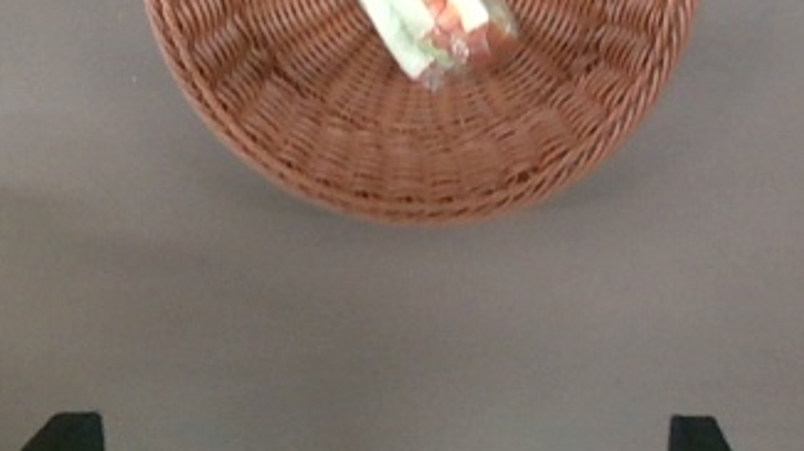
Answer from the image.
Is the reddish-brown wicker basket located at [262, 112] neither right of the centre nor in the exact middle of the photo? Yes
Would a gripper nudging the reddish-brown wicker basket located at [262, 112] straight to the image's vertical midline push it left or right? Right
